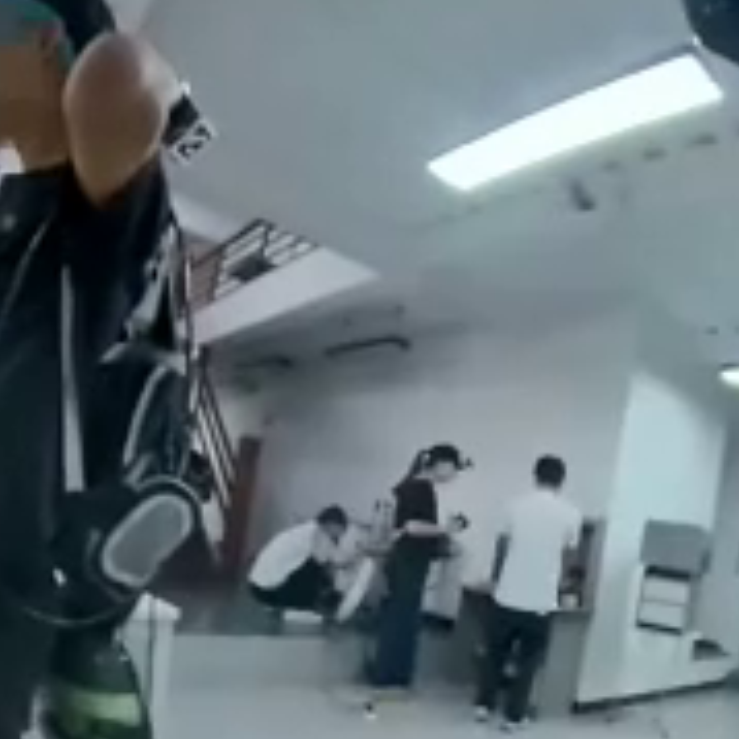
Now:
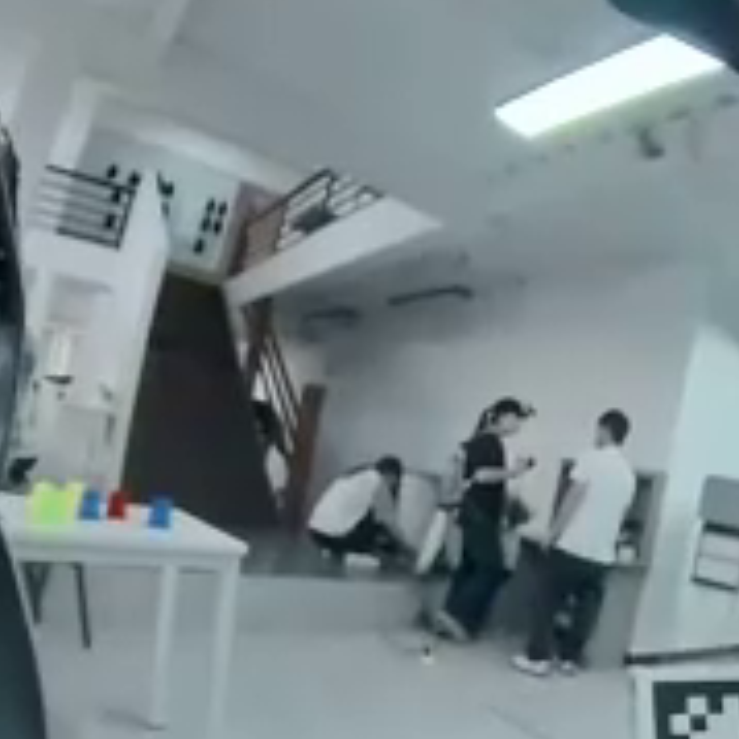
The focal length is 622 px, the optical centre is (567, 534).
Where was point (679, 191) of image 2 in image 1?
[611, 240]
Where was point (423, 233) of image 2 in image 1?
[358, 283]
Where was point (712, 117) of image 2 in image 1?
[641, 169]
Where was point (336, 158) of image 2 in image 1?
[271, 208]
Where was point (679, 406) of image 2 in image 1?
[617, 450]
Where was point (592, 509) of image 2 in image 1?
[531, 555]
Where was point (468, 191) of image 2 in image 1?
[402, 243]
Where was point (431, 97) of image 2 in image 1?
[364, 150]
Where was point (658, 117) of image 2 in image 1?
[589, 169]
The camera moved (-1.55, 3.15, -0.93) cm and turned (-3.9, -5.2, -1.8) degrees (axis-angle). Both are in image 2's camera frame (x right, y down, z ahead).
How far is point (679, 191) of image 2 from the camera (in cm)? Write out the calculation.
Same point in image 1: (611, 240)
Lens distortion: too large to triangulate
Estimated depth ≈ 315.9 cm
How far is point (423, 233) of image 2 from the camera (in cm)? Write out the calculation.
Same point in image 1: (358, 283)
Lens distortion: too large to triangulate
Estimated depth ≈ 400.5 cm
